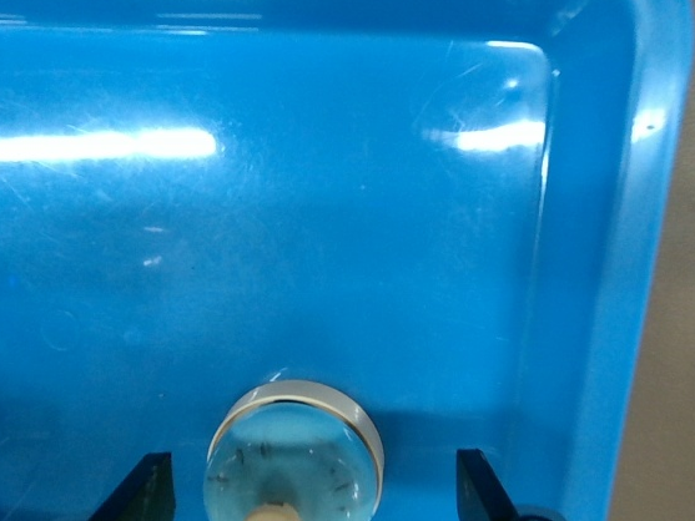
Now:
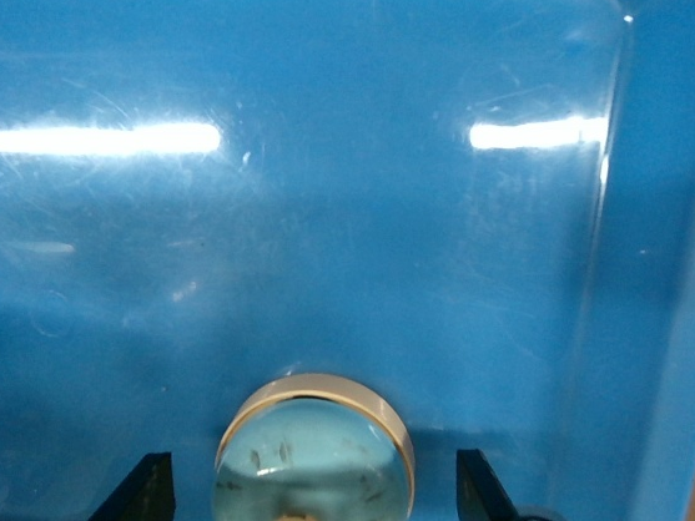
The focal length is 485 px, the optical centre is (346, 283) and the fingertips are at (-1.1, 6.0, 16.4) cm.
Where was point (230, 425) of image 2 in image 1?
[220, 427]
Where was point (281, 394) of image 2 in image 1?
[264, 398]
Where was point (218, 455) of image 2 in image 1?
[210, 454]
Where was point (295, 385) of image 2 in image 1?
[276, 390]
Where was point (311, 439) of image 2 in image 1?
[288, 438]
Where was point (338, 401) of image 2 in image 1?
[313, 404]
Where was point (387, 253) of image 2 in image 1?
[359, 264]
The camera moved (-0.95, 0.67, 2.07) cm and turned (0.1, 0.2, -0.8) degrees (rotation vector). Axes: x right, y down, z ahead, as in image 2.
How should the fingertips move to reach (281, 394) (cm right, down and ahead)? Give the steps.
In image 1: (264, 398)
Lens distortion: small
With the camera's turn undone = (264, 398) rotated by (-0.1, -0.2, 0.8) degrees = (261, 398)
Shift in x = 261 − 281 = -20 px
Pixels from centre = 261 − 346 = -85 px
Depth = (focal length × move right − pixels from centre × move ahead) / shift = (485 × (-0.95) − (-85) × 2.07) / (-20) = (-460.75 − (-175.95)) / (-20) = -284.8 / (-20) = 14.2 cm
Right of the camera = (x − centre x) × depth / focal length = (281 − 346) × 14.2 / 485 = -1.9 cm
Down from the camera = (y − centre y) × depth / focal length = (394 − 283) × 14.2 / 485 = 3.2 cm
Offset = (right, down, depth) − fingertips = (-1.9, 3.2, 14.2) − (-1.1, 6.0, 16.4) = (-0.8, -2.8, -2.2) cm
Between the fingers? no
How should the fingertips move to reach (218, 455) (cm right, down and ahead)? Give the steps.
In image 1: (210, 454)
Lens distortion: small
With the camera's turn undone = (210, 454) rotated by (-0.1, -0.2, 0.8) degrees = (206, 453)
Shift in x = 206 − 218 = -12 px
Pixels from centre = 206 − 346 = -140 px
Depth = (focal length × move right − pixels from centre × move ahead) / shift = (485 × (-0.95) − (-140) × 2.07) / (-12) = (-460.75 − (-289.8)) / (-12) = -170.95 / (-12) = 14.2 cm
Right of the camera = (x − centre x) × depth / focal length = (218 − 346) × 14.2 / 485 = -3.7 cm
Down from the camera = (y − centre y) × depth / focal length = (455 − 283) × 14.2 / 485 = 5.0 cm
Offset = (right, down, depth) − fingertips = (-3.7, 5.0, 14.2) − (-1.1, 6.0, 16.4) = (-2.6, -1.0, -2.2) cm
Between the fingers? maybe
